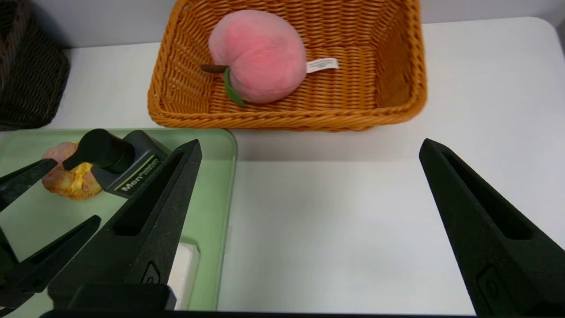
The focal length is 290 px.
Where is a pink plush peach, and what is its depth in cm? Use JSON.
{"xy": [258, 58], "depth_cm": 31.0}
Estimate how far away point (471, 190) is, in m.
0.090
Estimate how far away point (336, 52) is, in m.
0.390
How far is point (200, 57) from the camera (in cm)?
39.3
